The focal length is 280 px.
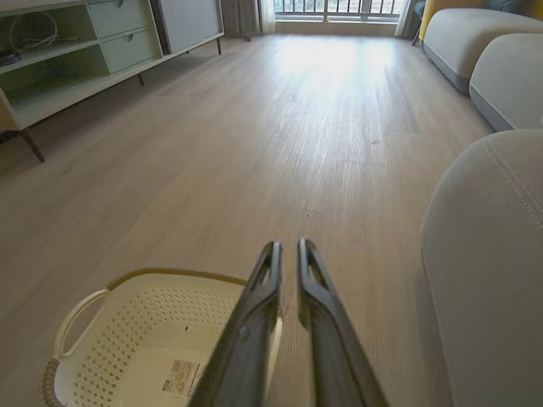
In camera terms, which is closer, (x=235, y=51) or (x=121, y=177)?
(x=121, y=177)

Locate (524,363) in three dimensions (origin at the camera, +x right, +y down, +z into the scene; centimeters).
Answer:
(22.7, 14.4, 23.1)

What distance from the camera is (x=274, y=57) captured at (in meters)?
2.35

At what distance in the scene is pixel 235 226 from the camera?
2.554 ft

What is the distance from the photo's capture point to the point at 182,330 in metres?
0.51

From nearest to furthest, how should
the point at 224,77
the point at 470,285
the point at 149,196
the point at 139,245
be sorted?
the point at 470,285 → the point at 139,245 → the point at 149,196 → the point at 224,77

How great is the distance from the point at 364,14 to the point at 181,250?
3705 millimetres

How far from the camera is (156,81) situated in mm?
1972

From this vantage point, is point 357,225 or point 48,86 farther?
point 48,86

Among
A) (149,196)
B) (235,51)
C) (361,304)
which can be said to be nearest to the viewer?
(361,304)

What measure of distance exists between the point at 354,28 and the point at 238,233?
3.32 m

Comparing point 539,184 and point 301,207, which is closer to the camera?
point 539,184

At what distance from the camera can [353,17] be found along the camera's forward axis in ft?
10.53

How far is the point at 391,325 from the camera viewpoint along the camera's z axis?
531 millimetres

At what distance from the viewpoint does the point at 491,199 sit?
337 millimetres

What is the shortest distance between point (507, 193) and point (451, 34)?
1.84m

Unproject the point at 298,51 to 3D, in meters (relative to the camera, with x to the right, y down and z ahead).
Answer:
(0.251, -1.388, 2.524)

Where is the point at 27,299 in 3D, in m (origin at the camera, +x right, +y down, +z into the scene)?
(-0.549, 0.217, 0.641)

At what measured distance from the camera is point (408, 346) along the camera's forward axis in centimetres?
49.8

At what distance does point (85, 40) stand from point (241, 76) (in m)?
0.94

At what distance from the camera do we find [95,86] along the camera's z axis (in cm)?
127.9

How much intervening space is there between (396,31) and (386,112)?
236.1cm

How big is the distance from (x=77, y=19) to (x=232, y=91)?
79.6 centimetres
